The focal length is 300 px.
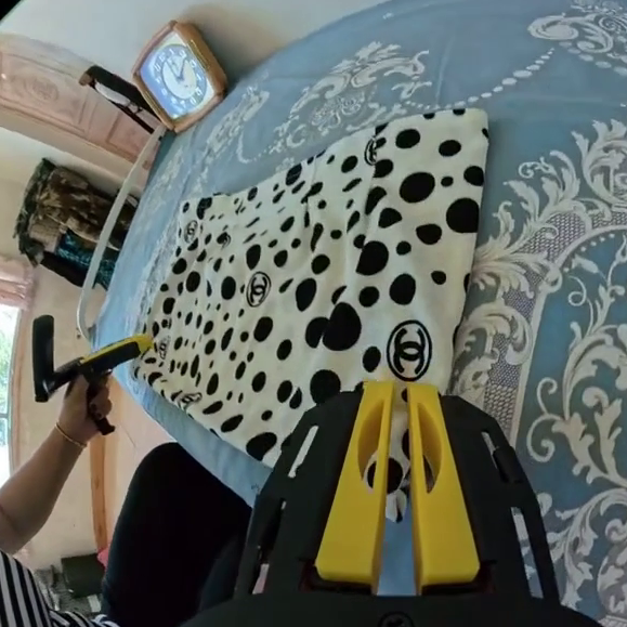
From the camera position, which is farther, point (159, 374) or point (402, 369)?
point (159, 374)

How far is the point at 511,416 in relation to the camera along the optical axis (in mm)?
157

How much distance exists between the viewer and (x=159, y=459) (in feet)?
1.525

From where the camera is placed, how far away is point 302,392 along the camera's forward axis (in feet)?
0.880

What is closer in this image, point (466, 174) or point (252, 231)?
point (466, 174)

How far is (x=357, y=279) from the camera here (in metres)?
0.261

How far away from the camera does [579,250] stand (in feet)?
0.529

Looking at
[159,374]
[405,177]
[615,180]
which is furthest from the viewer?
[159,374]

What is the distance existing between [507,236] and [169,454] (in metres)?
0.566

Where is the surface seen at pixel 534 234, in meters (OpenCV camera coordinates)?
(0.159, -0.070, 0.189)

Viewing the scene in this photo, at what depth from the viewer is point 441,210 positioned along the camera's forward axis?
0.770 feet

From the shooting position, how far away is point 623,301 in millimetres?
130

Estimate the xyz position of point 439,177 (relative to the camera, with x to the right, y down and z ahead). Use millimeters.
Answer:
(101, -126, 246)

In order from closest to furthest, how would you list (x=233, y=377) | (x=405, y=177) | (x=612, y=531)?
(x=612, y=531)
(x=405, y=177)
(x=233, y=377)

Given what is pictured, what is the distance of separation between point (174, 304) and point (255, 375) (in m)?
0.300

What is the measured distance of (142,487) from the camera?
0.427 metres

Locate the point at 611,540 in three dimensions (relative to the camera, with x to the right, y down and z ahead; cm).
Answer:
(17.0, 12.6, 8.1)

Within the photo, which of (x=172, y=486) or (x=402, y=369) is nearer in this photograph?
(x=402, y=369)

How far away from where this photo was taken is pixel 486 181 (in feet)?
0.759

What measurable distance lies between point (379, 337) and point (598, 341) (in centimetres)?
15.7

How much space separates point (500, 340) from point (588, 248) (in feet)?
0.322

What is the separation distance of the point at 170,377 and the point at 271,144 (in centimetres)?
43.2

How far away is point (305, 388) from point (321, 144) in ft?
1.154
